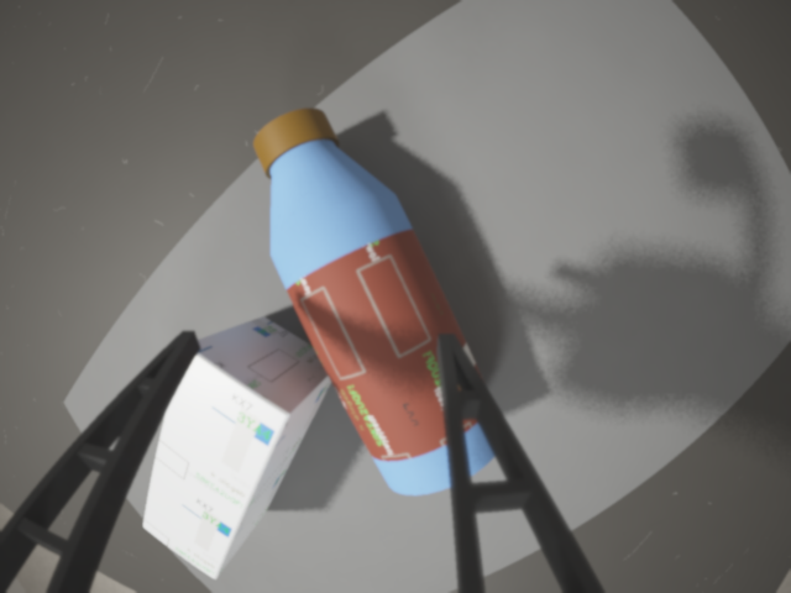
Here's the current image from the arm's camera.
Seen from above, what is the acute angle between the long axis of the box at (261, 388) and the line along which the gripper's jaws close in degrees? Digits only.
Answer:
62
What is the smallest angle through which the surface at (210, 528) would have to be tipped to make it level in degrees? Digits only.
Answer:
0
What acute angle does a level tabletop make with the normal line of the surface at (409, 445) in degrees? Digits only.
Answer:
83
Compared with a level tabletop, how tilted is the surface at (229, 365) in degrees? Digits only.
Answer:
90
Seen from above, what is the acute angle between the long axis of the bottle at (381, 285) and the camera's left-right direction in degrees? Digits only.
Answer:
64
